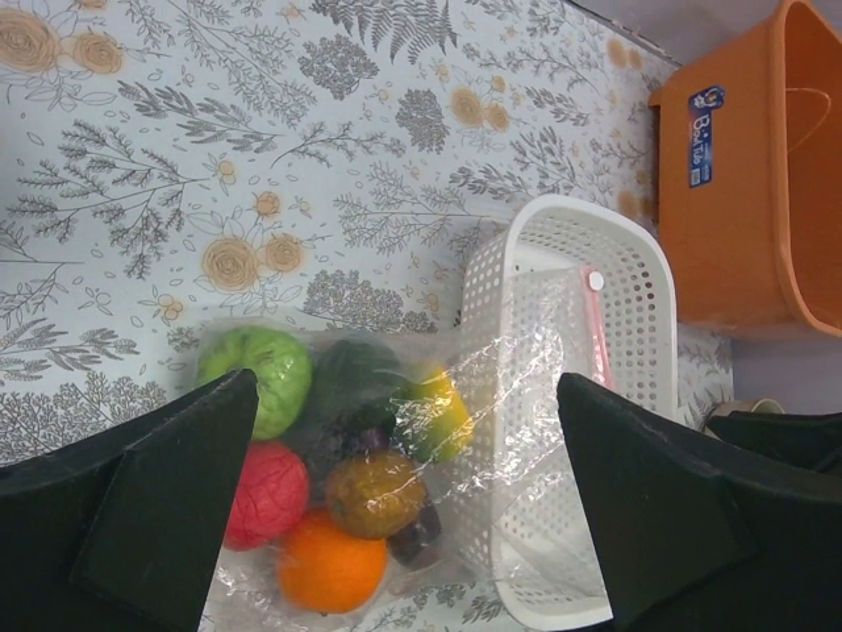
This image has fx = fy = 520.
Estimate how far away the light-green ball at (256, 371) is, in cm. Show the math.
Actual span: about 6.8 cm
Endpoints: (220, 336), (299, 411)
Span in the image = sqrt((299 - 220)^2 + (411 - 336)^2) = 109 px
Distance from the camera = focal length * actual span / span in the image = 520 * 6.8 / 109 = 32.4 cm
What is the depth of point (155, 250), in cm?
34.7
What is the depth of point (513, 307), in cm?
39.4
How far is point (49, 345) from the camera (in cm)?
31.0
